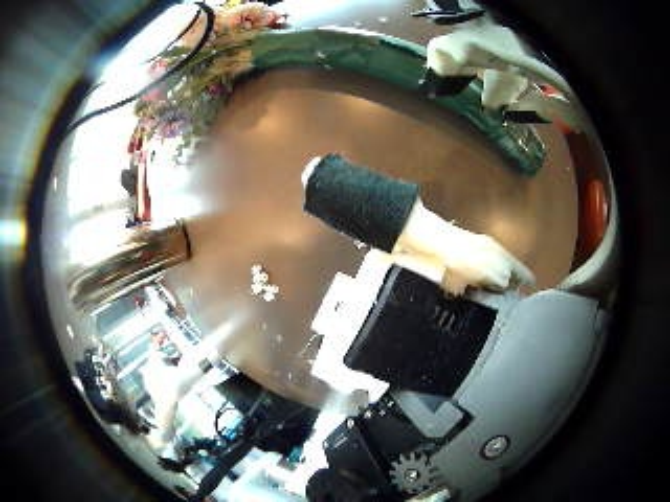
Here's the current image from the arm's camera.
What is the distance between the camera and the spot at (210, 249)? Maybe 21.9 cm.
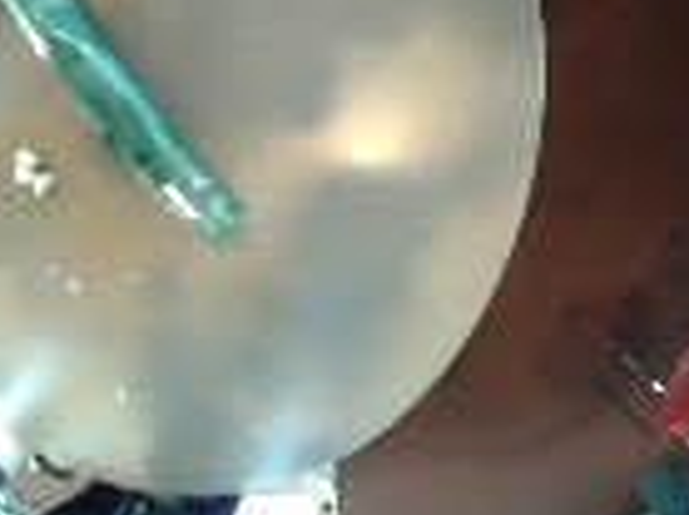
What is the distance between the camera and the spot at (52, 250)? Maybe 27.6 cm.
